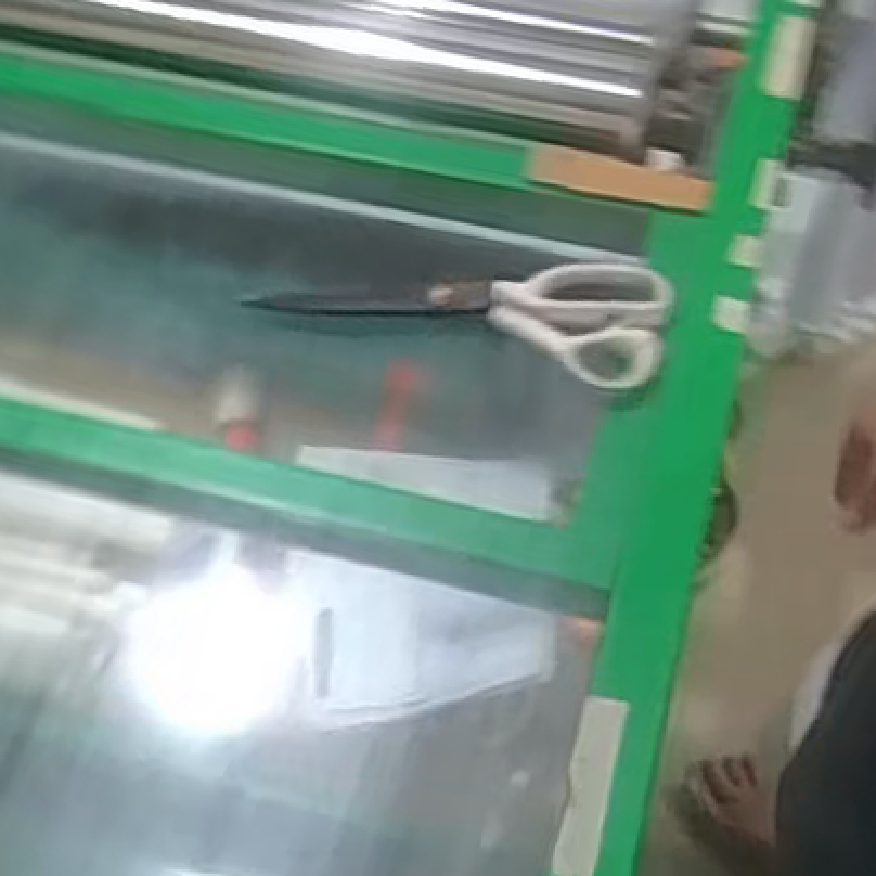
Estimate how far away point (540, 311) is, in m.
0.788
